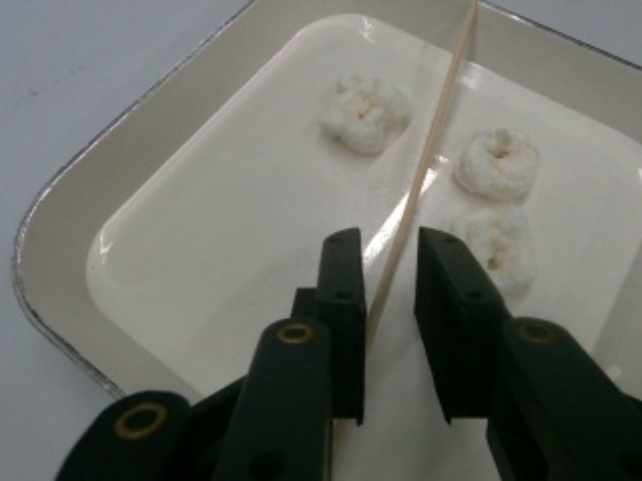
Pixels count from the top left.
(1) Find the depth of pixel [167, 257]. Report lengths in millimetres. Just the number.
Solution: 125
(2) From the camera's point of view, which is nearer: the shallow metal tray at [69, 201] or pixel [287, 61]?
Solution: shallow metal tray at [69, 201]
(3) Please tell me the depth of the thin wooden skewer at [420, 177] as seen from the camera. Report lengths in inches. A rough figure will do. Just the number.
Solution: 5
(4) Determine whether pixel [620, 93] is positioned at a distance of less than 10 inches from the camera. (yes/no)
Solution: Yes.
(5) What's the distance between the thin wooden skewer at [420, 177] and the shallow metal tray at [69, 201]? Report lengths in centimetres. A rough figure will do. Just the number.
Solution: 10
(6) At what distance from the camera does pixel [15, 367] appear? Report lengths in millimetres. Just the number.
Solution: 117
